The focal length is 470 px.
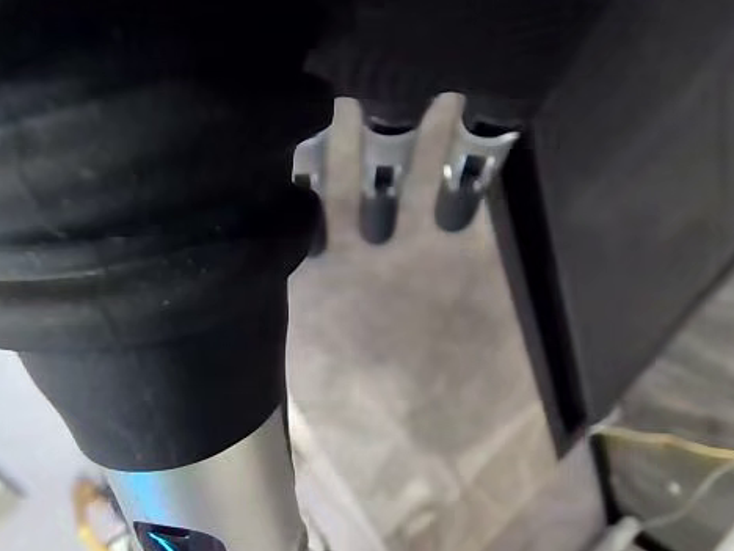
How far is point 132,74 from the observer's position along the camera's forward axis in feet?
0.158

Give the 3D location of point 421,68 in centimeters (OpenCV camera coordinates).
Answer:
(1.0, -3.9, 9.2)

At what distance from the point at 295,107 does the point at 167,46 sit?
20mm

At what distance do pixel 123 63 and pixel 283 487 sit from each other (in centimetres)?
7.6

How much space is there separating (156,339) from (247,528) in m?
0.047

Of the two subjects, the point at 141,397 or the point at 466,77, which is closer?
the point at 141,397

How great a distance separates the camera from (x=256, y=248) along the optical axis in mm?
64

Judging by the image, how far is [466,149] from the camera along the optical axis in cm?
13.3

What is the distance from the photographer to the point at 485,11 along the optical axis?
0.253 feet

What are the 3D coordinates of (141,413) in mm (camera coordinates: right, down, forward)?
(-32, 20, 65)

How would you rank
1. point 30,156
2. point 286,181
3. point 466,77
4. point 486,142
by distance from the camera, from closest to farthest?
point 30,156 → point 286,181 → point 466,77 → point 486,142

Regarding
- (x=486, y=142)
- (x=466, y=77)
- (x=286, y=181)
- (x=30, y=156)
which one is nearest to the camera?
(x=30, y=156)

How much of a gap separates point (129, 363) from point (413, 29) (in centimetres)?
7.0

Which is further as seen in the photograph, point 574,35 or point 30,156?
point 574,35

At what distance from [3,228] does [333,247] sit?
0.166 m

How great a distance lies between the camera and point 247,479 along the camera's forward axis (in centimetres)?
7.9

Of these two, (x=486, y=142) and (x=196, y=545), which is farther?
(x=486, y=142)

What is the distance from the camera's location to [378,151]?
0.140m

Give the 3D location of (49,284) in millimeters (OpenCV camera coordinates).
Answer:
(-38, 1, 56)

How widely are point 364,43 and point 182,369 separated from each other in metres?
0.064

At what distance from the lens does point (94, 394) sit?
6.3 cm

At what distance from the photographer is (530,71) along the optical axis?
0.298ft

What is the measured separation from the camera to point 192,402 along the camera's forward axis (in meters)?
0.067
